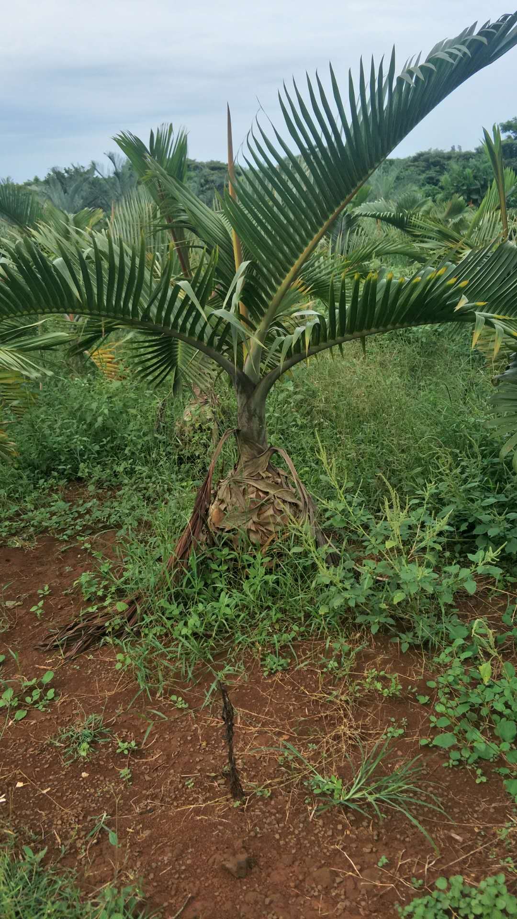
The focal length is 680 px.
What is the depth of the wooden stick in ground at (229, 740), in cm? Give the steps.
Opposite edges: (221, 681), (236, 800)
True span: about 32.6 cm
Span in pixels = sqrt((236 - 221)^2 + (800 - 681)^2) = 120 px
Depth = focal length * true span / span in pixels = 680 * 32.6 / 120 = 184.7 cm
